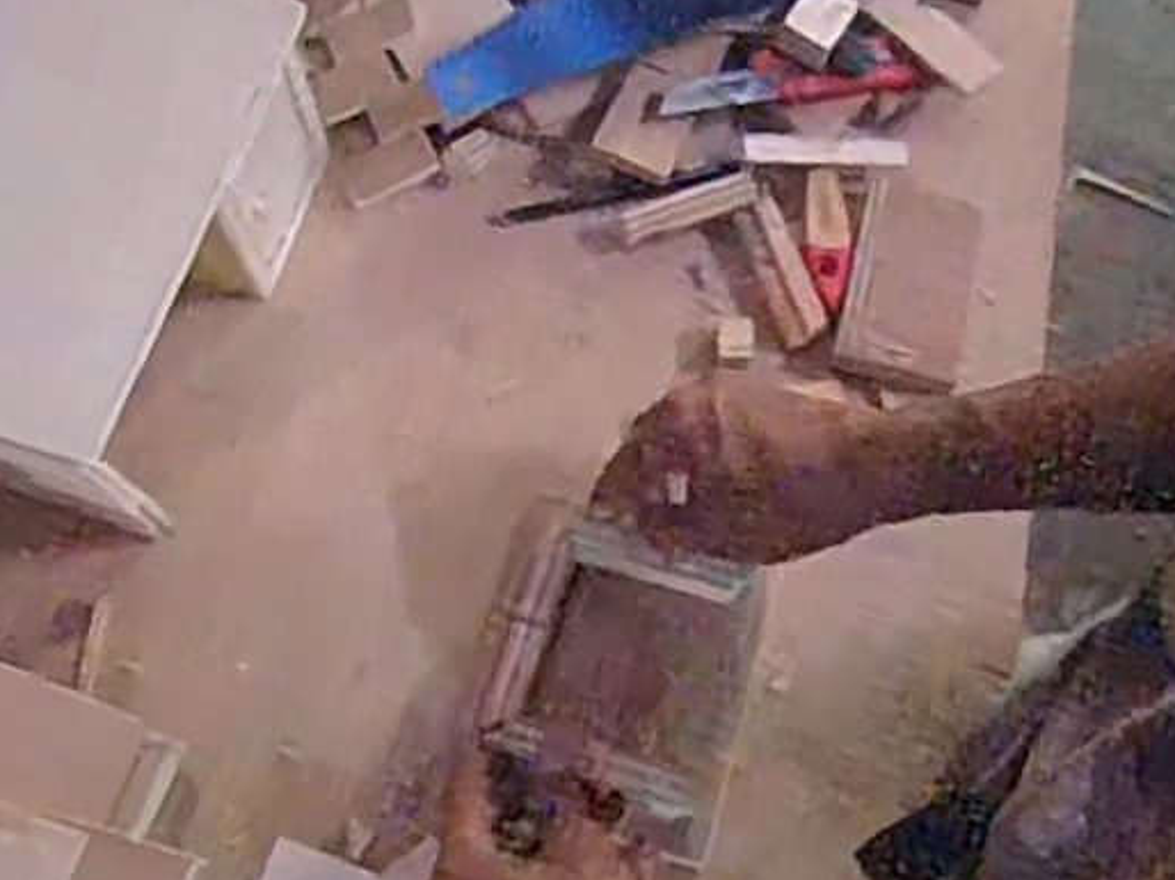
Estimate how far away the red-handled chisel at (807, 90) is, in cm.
68.3
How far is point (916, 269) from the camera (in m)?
0.64
